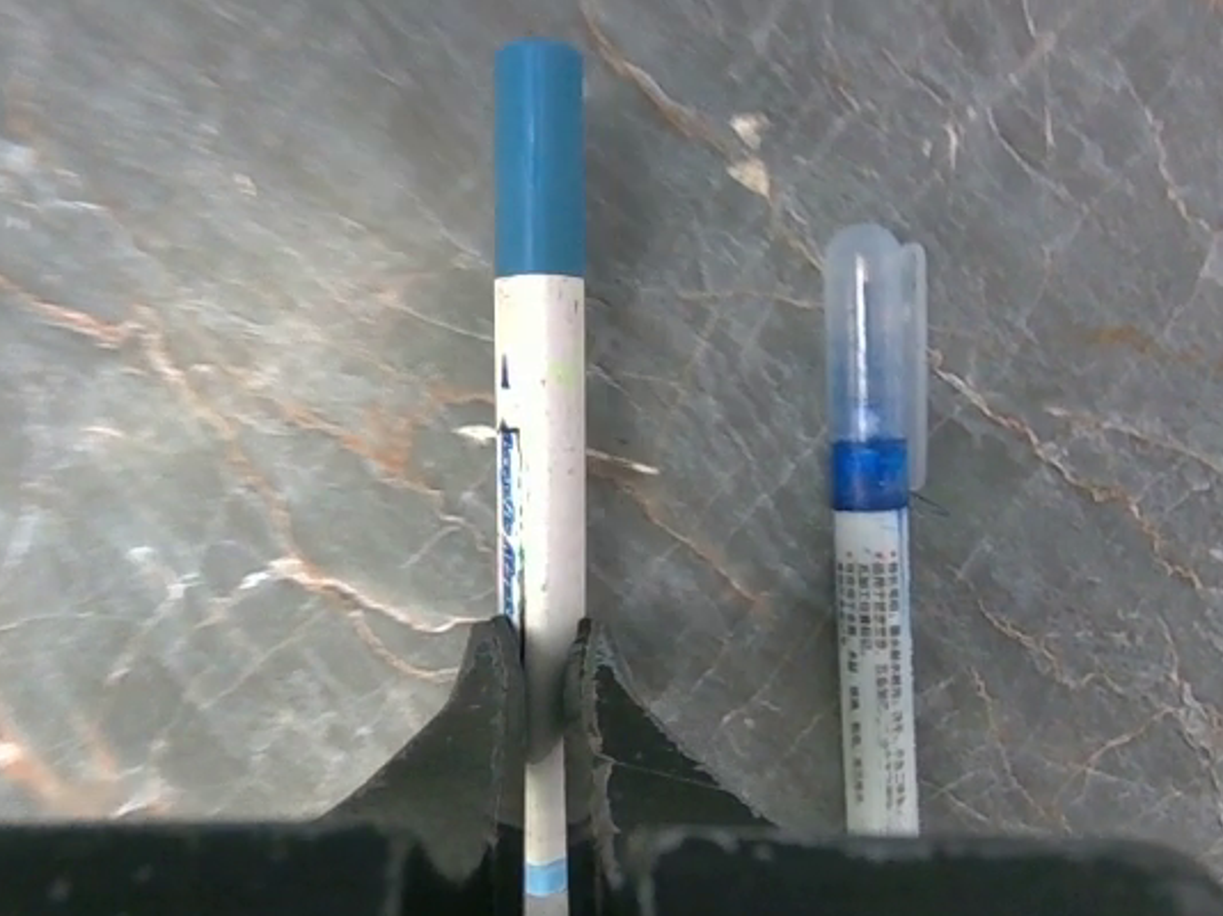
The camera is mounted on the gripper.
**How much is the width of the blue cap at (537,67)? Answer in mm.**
12 millimetres

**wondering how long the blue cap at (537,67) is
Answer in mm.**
30 millimetres

